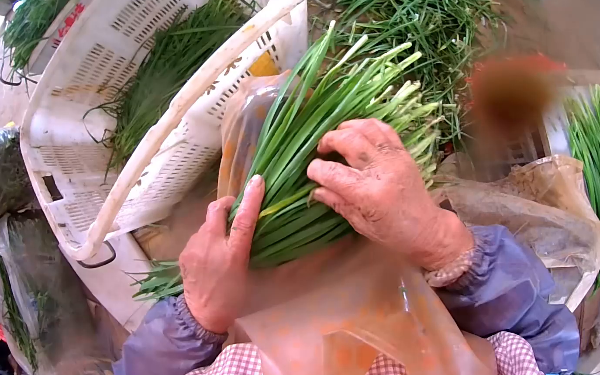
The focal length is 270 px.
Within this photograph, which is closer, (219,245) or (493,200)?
(219,245)

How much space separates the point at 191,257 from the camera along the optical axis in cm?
24.3

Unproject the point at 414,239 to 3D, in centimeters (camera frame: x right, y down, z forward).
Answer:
(9.7, 4.2, 20.8)

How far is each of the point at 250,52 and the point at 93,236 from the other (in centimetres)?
40.3

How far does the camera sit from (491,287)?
0.580 ft

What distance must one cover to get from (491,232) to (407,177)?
12.0cm

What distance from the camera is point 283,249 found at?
0.264m

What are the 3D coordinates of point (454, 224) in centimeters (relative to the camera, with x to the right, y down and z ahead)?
(14.0, 3.0, 21.2)

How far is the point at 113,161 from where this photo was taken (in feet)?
2.097

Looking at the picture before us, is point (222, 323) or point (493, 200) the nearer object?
point (222, 323)

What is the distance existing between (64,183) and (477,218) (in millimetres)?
888

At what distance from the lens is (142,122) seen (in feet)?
2.035

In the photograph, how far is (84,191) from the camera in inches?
20.14

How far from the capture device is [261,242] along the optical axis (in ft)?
0.829

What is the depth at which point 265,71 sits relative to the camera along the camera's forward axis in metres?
0.472

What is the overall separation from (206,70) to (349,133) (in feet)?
0.764

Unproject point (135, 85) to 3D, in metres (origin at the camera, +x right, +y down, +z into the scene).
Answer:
(-0.518, -0.338, 0.691)

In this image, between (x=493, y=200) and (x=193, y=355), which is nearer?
(x=193, y=355)

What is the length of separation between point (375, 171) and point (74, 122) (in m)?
0.806

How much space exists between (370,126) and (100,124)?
2.770ft

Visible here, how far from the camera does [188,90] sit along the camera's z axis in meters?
0.326
